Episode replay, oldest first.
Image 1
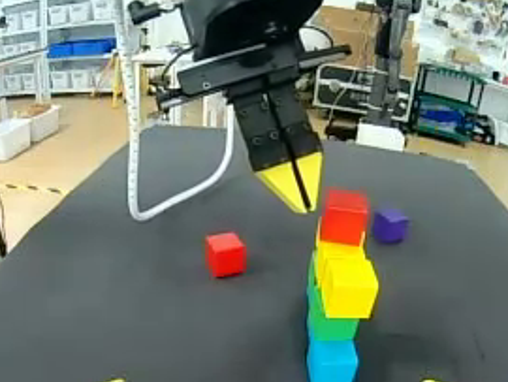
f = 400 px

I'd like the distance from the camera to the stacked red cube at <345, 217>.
0.272 m
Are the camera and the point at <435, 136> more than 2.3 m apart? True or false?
true
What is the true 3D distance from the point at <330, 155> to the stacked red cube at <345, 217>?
0.456 m
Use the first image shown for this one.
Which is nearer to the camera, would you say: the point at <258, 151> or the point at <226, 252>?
the point at <258, 151>
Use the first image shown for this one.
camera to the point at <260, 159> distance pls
0.256 m
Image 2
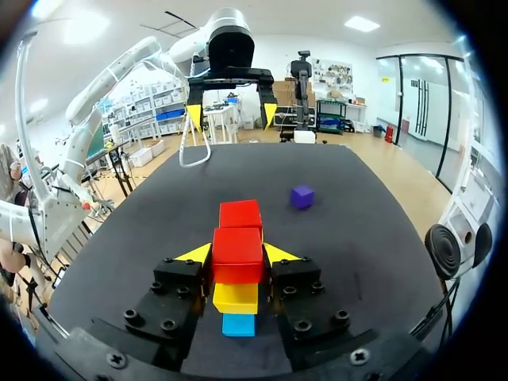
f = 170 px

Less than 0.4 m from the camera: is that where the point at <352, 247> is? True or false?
true
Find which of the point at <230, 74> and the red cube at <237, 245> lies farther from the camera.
the point at <230, 74>
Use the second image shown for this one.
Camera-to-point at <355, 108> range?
3.402 m
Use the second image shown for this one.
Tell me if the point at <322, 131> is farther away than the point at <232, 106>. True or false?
true
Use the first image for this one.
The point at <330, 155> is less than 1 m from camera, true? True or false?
true
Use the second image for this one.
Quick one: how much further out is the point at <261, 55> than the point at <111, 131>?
2.216 m
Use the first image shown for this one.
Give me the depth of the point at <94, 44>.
4.183 m
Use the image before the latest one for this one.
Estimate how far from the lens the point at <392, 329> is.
0.321 m
